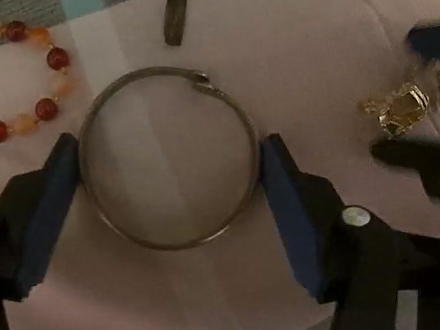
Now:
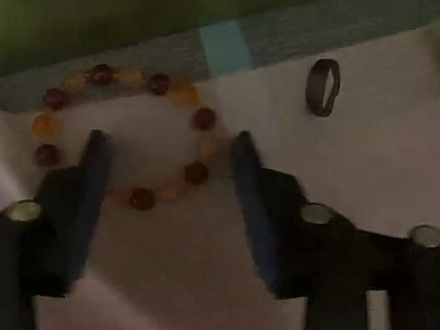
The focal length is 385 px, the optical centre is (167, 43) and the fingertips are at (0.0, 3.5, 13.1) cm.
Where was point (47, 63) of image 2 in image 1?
out of view
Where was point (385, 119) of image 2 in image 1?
[253, 45]
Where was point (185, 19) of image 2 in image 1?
out of view
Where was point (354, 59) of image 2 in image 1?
out of view
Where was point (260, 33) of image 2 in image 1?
out of view
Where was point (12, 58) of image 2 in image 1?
out of view
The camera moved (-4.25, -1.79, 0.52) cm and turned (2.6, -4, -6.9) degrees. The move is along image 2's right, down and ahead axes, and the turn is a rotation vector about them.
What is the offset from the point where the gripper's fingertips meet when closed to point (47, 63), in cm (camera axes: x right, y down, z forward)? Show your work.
Same point in image 1: out of view, so can't triangulate
Estimated depth ≈ 13.2 cm
Right of the camera ≈ -4.3 cm
Down from the camera ≈ 0.7 cm
Offset = (right, down, depth) - fingertips = (-4.3, 0.7, 13.2) - (0.0, 3.5, 13.1) = (-4.3, -2.8, 0.1) cm
Between the fingers? no
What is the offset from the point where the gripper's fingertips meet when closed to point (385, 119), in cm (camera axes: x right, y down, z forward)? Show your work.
Same point in image 1: (253, 45)
Lens distortion: too large to triangulate
Estimated depth ≈ 12.7 cm
Right of the camera ≈ 8.3 cm
Down from the camera ≈ 2.9 cm
Offset = (right, down, depth) - fingertips = (8.3, 2.9, 12.7) - (0.0, 3.5, 13.1) = (8.3, -0.6, -0.4) cm
Between the fingers? no
